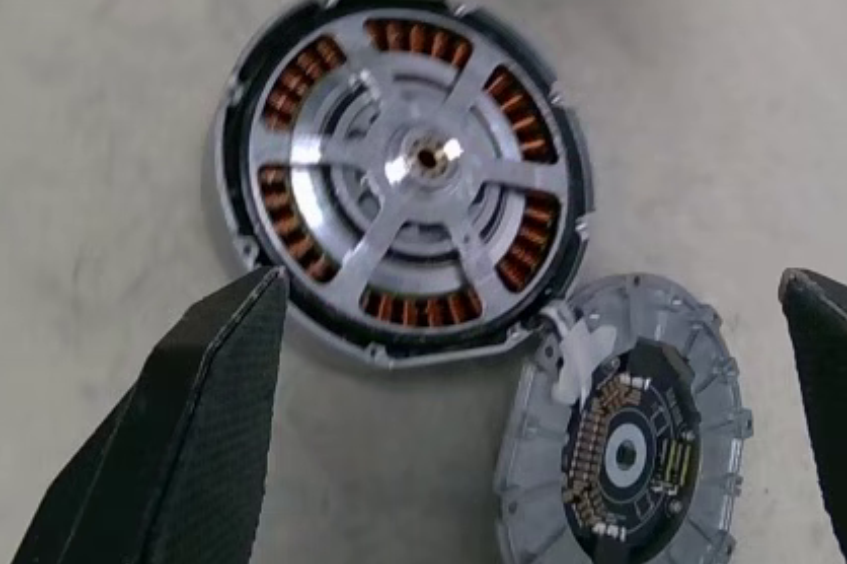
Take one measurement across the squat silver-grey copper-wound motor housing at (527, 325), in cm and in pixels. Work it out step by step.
Actual size: about 16.3 cm
Edge pixels: (275, 20), (723, 563)
Size in the image = sqrt((723 - 275)^2 + (563 - 20)^2) = 704 px
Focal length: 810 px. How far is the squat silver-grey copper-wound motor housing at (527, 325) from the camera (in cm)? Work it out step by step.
Depth = focal length * actual size / size in the image = 810 * 16.3 / 704 = 18.8 cm
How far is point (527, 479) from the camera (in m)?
0.169
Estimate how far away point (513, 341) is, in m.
0.185
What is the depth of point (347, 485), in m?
0.170
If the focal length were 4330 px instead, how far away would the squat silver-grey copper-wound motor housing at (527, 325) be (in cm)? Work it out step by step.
Depth = focal length * actual size / size in the image = 4330 * 16.3 / 704 = 100.3 cm
